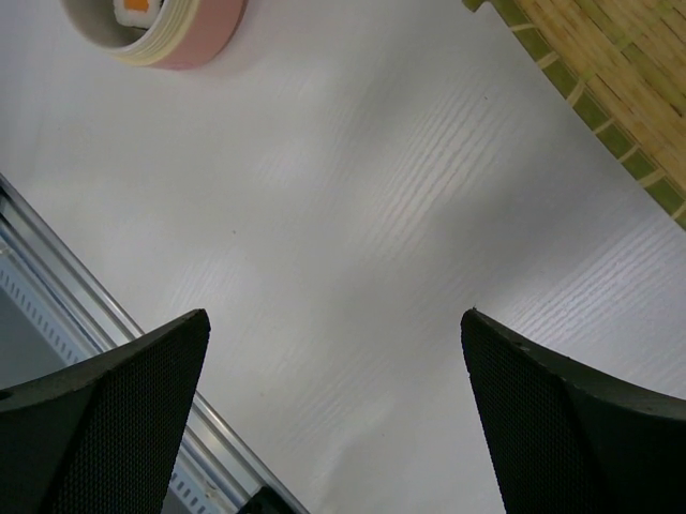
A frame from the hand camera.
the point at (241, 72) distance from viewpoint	275mm
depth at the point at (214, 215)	316mm
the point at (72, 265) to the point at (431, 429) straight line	376mm
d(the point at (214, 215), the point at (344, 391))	161mm
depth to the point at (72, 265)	419mm
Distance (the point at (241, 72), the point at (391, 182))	126mm
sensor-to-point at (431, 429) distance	276mm
